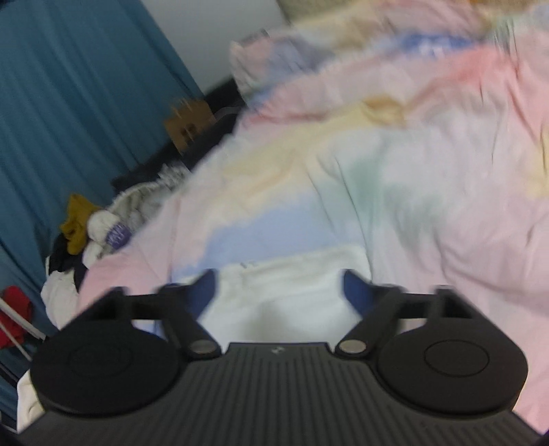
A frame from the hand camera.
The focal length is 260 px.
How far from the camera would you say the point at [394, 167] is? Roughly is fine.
~275 mm
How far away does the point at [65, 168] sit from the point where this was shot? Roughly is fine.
~1071 mm
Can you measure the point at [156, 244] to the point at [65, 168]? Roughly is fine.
~1227 mm
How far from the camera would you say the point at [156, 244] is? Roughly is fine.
~442 mm
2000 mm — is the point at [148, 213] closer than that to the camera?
yes
